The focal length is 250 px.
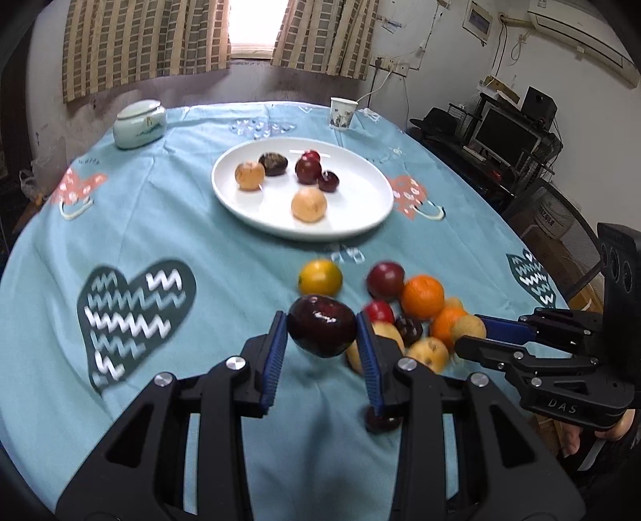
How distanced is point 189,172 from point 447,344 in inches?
16.35

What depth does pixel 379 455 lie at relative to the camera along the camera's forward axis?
0.440 ft

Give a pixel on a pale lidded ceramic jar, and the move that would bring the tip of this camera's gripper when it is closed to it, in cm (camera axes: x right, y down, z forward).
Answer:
[139,123], offset (-37.0, -30.4, 21.7)

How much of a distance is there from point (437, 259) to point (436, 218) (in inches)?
4.08

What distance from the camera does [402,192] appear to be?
1.355ft

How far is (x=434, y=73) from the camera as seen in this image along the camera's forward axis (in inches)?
42.49

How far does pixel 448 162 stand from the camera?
1112 mm

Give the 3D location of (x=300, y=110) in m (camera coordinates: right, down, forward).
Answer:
(-0.059, -0.429, 0.640)

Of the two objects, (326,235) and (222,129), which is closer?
(326,235)

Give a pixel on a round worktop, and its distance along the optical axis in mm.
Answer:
[248, 256], 249 mm

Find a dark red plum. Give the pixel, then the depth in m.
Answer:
(321, 326), 0.103 m

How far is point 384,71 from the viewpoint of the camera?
1.040 m

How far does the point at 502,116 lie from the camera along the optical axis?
102.6 cm

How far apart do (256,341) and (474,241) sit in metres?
0.389

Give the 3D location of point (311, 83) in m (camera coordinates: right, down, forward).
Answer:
(-0.041, -0.860, 1.023)

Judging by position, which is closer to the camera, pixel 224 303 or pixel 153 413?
pixel 153 413

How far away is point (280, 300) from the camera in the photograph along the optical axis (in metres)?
0.222

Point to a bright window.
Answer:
(250, 24)

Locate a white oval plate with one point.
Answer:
(360,224)

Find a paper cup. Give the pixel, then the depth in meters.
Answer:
(343, 114), 0.556 meters

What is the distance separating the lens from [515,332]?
0.137 metres

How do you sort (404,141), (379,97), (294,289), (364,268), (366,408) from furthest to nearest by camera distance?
(379,97) > (404,141) > (364,268) > (294,289) > (366,408)

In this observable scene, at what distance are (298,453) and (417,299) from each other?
168 millimetres
